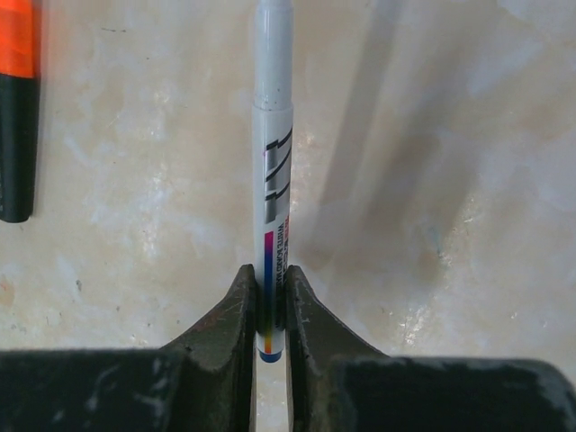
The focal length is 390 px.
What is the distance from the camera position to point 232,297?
0.10 metres

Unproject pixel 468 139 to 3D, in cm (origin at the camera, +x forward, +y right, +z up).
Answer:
(13.7, 6.4, 2.7)

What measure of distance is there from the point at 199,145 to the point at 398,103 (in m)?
0.08

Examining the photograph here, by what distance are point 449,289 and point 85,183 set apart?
0.17 metres

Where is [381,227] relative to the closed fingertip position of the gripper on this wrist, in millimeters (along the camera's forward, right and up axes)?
(4, 41, 17)

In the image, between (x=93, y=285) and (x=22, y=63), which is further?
(x=93, y=285)

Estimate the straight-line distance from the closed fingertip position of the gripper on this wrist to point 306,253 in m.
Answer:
0.02

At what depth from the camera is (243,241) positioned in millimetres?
172

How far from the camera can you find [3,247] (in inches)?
8.49

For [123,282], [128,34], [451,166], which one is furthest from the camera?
[123,282]

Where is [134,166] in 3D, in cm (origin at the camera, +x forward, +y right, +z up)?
(17.8, -7.1, 2.3)

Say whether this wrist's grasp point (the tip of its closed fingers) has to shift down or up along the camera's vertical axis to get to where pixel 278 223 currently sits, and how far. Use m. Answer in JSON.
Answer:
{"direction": "up", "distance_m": 0.019}

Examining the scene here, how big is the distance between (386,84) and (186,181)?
0.303ft

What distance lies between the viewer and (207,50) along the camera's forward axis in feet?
0.51

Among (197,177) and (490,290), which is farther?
(197,177)

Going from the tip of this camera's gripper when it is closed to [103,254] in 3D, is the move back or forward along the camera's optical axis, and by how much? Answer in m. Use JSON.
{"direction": "forward", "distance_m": 0.047}

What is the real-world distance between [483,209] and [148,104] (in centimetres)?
14.2

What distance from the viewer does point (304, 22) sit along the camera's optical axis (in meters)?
0.14

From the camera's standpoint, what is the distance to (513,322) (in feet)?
0.48

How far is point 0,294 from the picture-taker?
0.741 feet

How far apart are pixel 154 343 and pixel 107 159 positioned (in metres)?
0.10

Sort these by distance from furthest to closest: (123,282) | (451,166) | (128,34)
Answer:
(123,282) → (128,34) → (451,166)

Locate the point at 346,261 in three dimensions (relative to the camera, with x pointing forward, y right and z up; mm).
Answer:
(161, 24, -19)

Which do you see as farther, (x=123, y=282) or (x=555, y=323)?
(x=123, y=282)

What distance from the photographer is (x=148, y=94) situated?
0.17m

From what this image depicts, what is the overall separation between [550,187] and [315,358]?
0.11 meters

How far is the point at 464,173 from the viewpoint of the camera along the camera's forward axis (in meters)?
0.14
